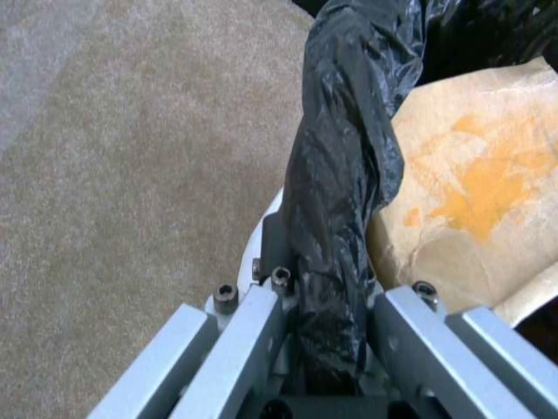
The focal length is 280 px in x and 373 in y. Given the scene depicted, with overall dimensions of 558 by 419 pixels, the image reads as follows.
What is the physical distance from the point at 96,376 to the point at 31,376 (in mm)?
62

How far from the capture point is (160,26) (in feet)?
1.51

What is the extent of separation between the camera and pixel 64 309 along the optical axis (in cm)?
32.6

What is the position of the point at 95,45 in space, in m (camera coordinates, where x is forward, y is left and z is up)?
(0.412, 0.268, 0.179)

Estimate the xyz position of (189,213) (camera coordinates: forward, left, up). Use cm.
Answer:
(40.6, 12.7, -0.6)

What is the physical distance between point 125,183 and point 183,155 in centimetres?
8.4

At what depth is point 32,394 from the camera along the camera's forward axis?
300 mm

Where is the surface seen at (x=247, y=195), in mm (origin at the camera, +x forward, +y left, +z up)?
(448, 48, 15)

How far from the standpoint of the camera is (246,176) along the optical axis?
0.46 metres

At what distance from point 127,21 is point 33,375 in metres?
0.38

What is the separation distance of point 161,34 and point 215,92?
11.1cm

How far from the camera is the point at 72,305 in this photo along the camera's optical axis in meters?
0.33

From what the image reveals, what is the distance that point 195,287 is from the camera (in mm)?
386

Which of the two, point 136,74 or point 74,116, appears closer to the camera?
point 74,116

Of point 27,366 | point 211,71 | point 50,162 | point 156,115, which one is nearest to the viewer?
point 27,366

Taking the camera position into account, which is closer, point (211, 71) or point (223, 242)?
point (223, 242)

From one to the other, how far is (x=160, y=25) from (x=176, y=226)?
256 millimetres

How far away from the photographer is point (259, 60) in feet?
1.71

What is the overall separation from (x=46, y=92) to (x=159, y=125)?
0.14m

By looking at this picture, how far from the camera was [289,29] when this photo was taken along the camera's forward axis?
0.57 metres

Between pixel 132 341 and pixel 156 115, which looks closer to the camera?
pixel 132 341

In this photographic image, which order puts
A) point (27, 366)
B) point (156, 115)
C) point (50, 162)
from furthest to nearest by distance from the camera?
point (156, 115)
point (50, 162)
point (27, 366)

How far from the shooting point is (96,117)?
388 millimetres
